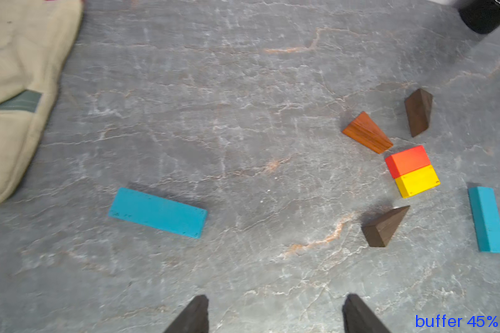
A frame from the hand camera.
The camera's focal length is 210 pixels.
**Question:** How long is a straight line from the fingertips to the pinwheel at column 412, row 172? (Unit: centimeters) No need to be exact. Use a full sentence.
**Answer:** The gap between the jaw tips and the pinwheel at column 412, row 172 is about 29 centimetres.

